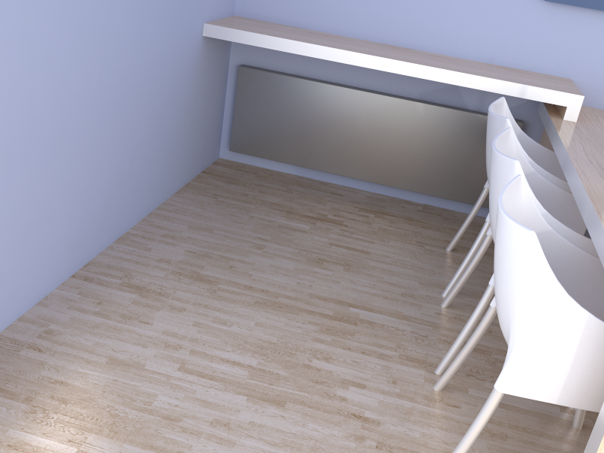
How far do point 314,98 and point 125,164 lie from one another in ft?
4.18

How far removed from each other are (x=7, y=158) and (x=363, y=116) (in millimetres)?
2079

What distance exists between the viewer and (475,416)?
214 centimetres

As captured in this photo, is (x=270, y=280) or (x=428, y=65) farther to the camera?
(x=428, y=65)

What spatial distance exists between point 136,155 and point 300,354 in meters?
1.16

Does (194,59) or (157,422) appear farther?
(194,59)

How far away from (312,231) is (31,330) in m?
1.43

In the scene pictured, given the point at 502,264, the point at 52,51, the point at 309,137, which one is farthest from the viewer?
the point at 309,137

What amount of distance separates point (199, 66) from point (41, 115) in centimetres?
135

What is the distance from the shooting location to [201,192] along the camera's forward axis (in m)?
3.48

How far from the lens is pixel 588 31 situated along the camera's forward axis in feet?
10.8

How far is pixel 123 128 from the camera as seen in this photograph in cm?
268

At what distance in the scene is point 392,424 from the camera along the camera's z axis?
2050mm

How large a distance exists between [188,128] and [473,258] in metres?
1.60

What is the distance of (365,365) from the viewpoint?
2304 millimetres

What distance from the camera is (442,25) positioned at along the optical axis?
3428 mm

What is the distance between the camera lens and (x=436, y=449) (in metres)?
1.98

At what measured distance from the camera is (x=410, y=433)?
2025 millimetres

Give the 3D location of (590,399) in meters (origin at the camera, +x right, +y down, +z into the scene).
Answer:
(0.69, 0.42, 1.62)

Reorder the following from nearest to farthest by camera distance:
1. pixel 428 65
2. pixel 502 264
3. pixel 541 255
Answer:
pixel 541 255
pixel 502 264
pixel 428 65

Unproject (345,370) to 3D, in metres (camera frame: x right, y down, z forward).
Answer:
(0.15, 0.49, 2.26)

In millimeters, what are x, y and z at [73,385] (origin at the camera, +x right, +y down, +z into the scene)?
(-675, 471, 1997)

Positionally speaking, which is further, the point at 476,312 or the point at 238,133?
the point at 238,133
